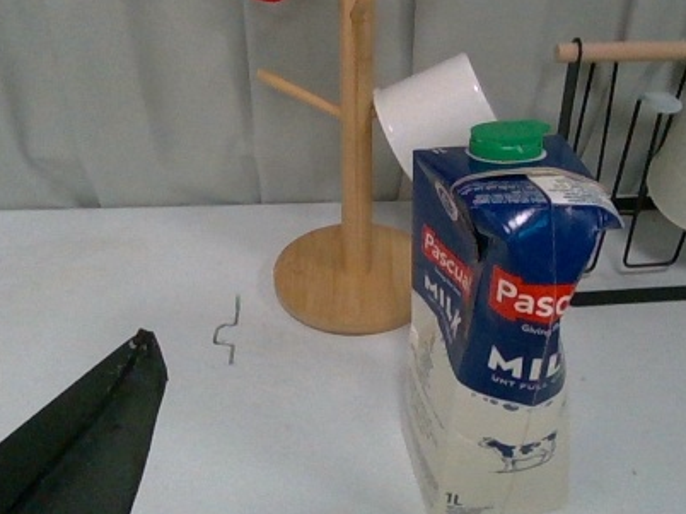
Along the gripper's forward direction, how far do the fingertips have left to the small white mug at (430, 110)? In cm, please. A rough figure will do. 32 centimetres
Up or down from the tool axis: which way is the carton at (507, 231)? down
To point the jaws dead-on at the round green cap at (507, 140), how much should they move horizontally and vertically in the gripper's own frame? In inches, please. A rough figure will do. right 2 inches, down 2 inches
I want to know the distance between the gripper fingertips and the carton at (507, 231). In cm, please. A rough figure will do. 14 centimetres
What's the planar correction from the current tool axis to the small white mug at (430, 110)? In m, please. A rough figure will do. right 0.03 metres, down 0.09 metres
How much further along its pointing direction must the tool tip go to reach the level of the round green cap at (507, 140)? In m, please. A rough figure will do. 0.17 metres
